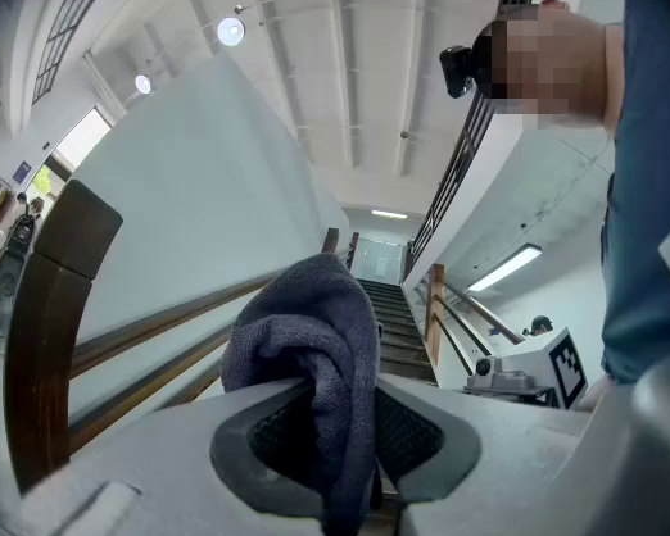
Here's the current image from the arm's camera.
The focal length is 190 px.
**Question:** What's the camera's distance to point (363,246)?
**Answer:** Roughly 22.0 feet

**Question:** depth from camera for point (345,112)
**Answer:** Roughly 13.7 feet

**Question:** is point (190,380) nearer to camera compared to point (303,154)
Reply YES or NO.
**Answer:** YES

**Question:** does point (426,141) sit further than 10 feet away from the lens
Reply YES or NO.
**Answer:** YES

